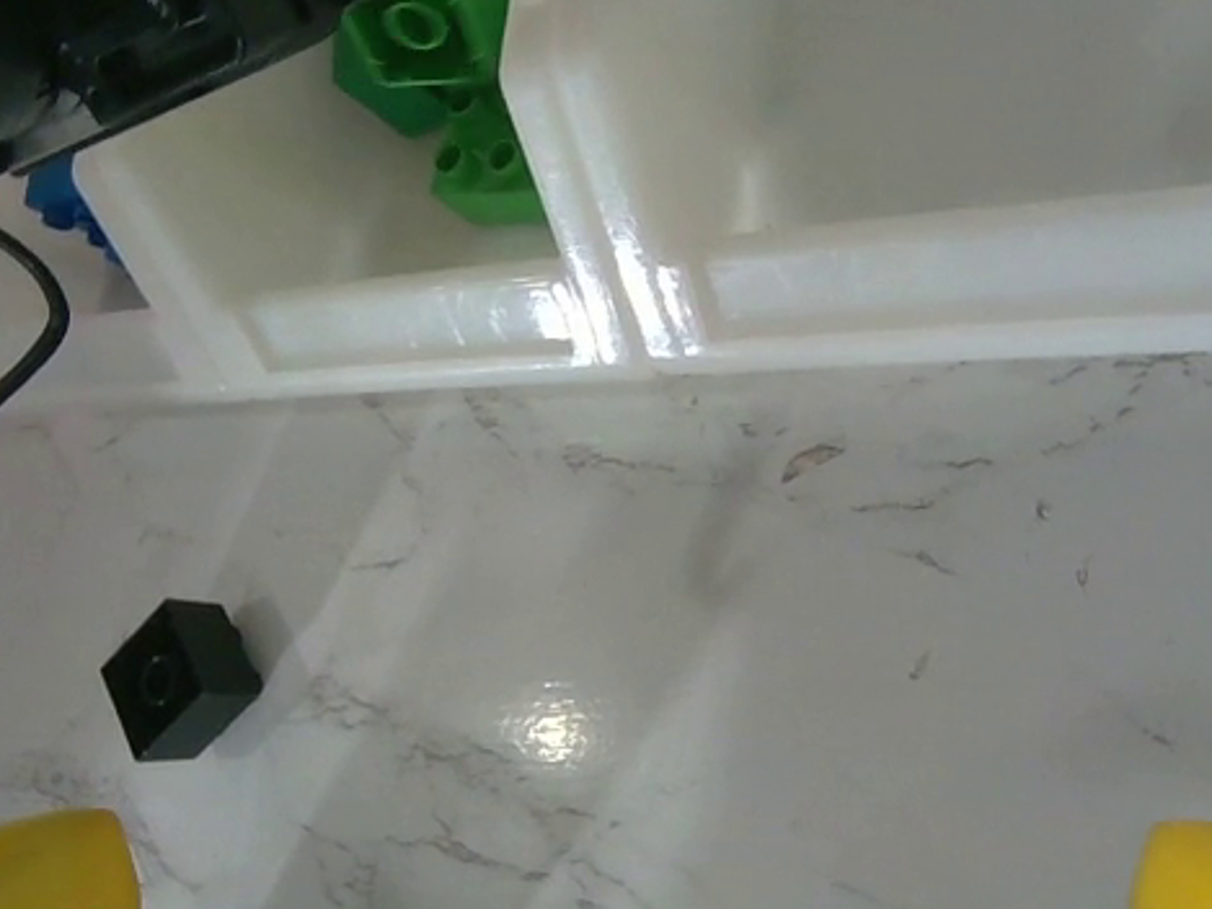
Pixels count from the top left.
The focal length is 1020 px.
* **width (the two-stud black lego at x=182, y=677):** 3.9 cm
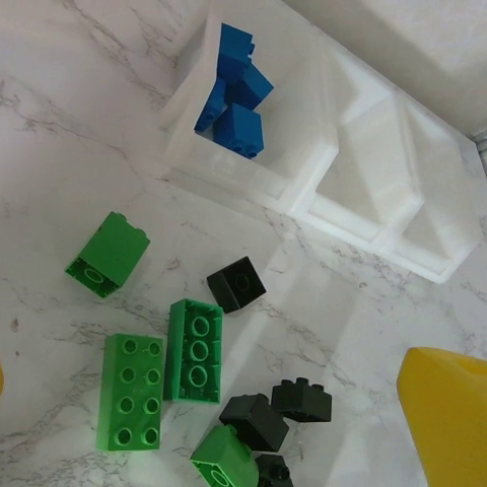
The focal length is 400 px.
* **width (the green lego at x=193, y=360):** 3.6 cm
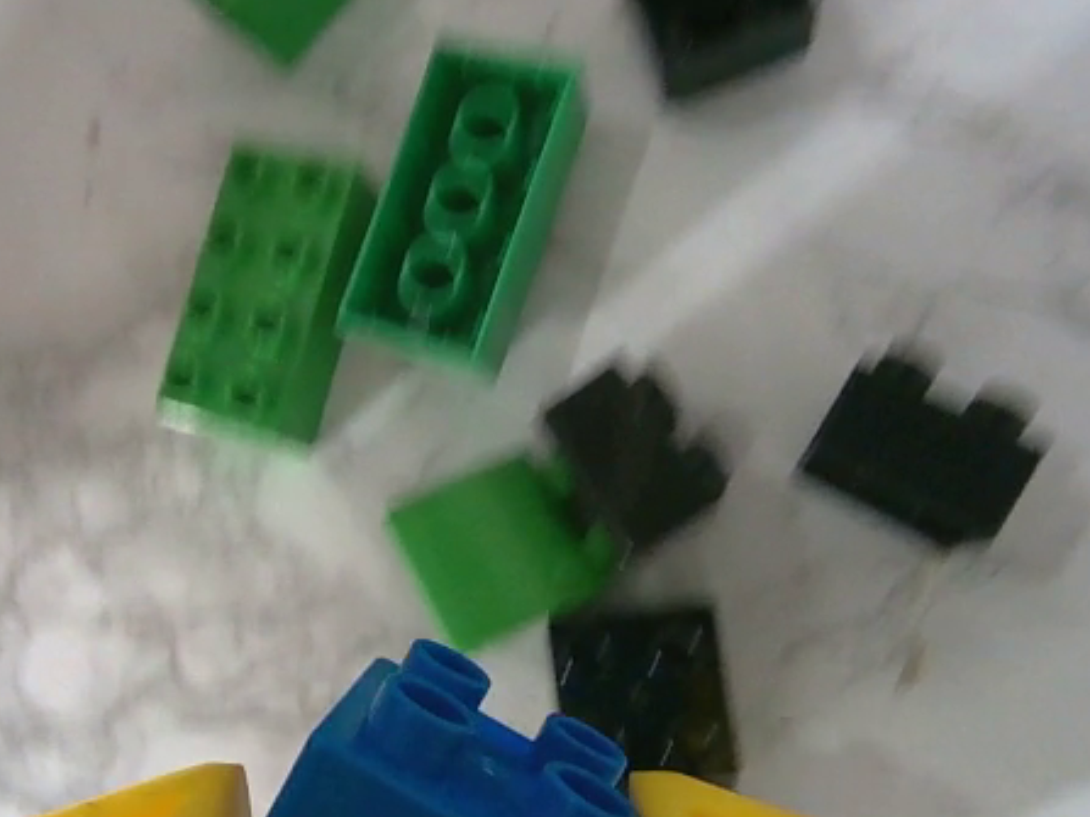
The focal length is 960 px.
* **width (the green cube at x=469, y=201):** 3.5 cm
